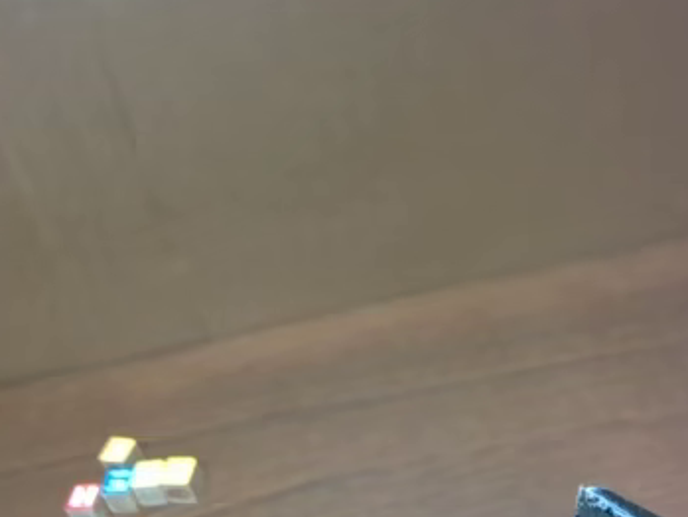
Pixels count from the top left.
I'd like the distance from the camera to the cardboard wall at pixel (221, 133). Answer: about 0.678 meters
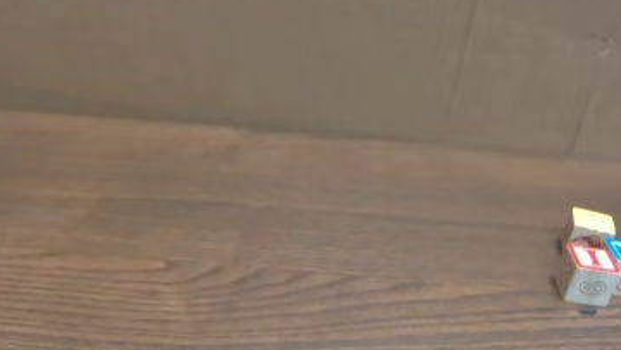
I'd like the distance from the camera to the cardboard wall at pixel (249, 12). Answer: about 0.567 meters
